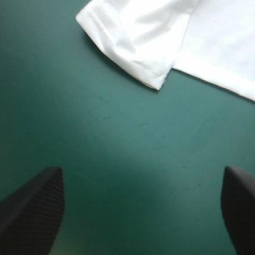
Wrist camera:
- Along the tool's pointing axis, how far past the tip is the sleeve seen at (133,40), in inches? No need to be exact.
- The sleeve seen at (133,40): 9 in.
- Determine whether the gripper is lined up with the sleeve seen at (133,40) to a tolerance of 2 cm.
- No.
